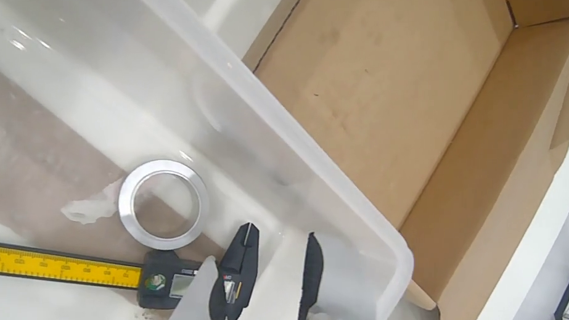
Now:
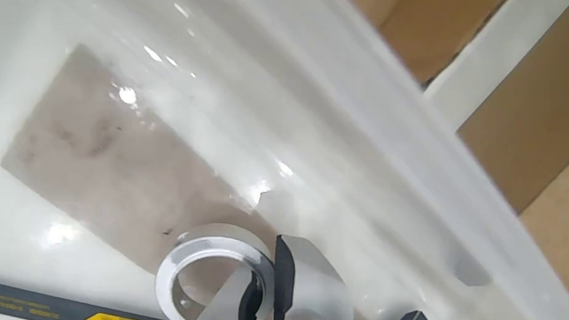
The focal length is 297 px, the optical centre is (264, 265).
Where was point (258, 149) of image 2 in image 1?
[71, 75]
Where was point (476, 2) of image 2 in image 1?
out of view
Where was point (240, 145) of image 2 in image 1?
[53, 70]
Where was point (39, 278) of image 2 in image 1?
out of view
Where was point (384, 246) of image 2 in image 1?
[205, 165]
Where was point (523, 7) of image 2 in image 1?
out of view
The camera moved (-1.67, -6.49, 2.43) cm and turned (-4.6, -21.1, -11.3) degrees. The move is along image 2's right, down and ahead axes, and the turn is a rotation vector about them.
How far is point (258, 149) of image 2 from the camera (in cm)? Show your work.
In image 1: (71, 75)
Lens distortion: too large to triangulate
Depth by eye ≈ 12.2 cm
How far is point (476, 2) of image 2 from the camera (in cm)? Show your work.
In image 1: out of view, so can't triangulate
Depth by eye ≈ 6.0 cm
